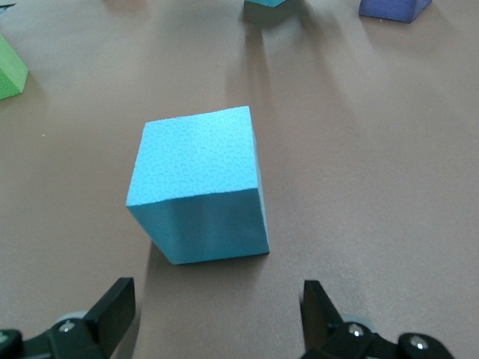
Point the gripper at the blue block at x=195, y=197: going by the camera picture, up or down?
=> up
What's the distance to the blue block at x=195, y=197 from the camera position in inches?
=> about 5.1 in
What left-right shift would put the TCP in line with the blue block at x=195, y=197 in inches?
=> left: 0.4 in
